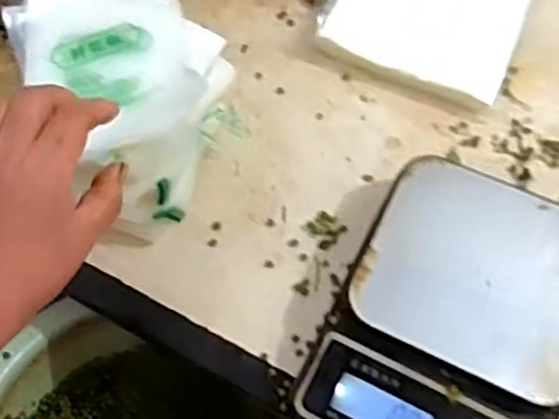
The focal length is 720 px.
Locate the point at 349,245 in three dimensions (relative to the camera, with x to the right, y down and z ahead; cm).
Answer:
(5.0, 2.8, 56.2)

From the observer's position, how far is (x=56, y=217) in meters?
0.36

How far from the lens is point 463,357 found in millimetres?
484

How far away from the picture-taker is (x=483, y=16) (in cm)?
66.4

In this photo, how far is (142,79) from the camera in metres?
0.48

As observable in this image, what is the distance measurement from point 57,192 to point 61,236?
2.4 cm

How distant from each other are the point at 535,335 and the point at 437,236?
0.281ft

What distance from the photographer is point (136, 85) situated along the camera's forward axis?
0.48 meters

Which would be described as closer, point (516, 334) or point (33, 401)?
point (516, 334)

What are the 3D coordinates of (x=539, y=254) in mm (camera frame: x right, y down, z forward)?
(169, 30, 514)

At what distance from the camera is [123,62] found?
0.49m

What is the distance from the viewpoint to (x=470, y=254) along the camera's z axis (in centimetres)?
51.1

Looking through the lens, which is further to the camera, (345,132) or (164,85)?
(345,132)

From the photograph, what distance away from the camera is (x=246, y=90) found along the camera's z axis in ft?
2.05

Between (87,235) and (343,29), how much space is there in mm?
337

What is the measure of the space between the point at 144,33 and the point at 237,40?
0.16 meters

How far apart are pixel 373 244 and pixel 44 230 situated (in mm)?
238

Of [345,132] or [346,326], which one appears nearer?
[346,326]

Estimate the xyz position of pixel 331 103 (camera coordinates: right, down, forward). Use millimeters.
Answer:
(42, -90, 630)

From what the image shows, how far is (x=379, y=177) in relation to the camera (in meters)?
0.60

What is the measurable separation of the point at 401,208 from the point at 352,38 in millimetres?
184
